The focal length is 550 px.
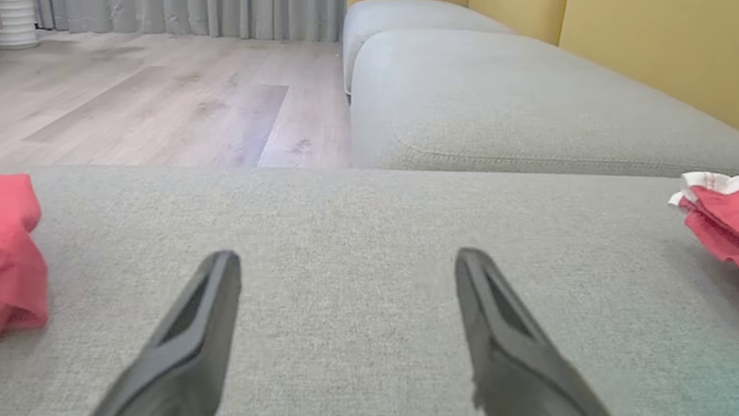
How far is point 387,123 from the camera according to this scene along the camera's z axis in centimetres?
80.5

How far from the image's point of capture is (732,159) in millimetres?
735

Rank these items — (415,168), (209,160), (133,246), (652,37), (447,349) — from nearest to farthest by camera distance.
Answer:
(447,349), (133,246), (415,168), (652,37), (209,160)

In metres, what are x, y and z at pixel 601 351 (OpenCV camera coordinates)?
(0.112, 0.070, 0.269)

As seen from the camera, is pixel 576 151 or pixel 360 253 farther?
pixel 576 151

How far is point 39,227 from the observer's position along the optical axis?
35.3cm

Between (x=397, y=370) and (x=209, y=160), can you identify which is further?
(x=209, y=160)

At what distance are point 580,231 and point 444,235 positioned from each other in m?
0.097

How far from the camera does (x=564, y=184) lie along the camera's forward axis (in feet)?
1.572

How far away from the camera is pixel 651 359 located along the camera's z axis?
0.878ft

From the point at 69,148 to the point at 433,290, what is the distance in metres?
1.550

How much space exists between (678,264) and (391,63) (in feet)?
2.850

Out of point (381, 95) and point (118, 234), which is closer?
point (118, 234)

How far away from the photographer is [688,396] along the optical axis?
24.7 centimetres

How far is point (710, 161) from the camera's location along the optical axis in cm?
72.3

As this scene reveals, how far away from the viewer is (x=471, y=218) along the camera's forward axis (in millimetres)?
394

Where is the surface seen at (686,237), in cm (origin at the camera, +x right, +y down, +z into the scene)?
(21.8, 2.1, 38.4)

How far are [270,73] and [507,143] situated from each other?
2.093 m

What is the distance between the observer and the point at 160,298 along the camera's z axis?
28.7cm

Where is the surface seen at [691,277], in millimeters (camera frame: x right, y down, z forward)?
(193, 42, 335)

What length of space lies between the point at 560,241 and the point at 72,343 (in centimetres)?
29.4

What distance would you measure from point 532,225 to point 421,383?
18.1cm

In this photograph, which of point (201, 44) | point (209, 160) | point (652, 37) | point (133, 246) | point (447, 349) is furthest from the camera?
point (201, 44)
